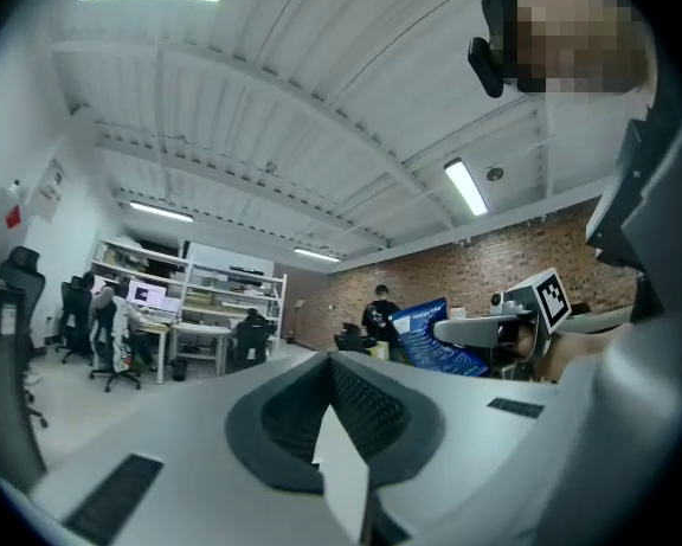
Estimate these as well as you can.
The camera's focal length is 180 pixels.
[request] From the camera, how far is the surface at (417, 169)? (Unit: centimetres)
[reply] 270.1
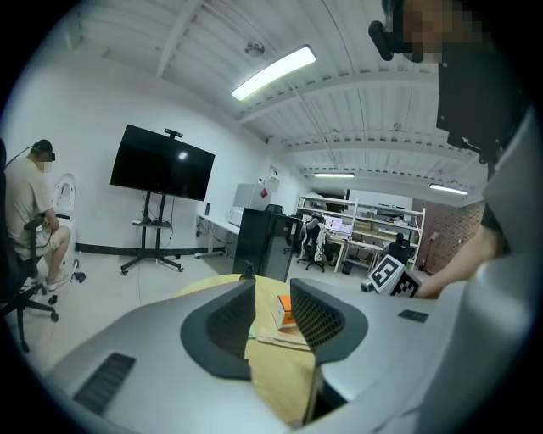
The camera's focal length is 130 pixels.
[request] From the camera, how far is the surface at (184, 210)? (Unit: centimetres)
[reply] 251.5
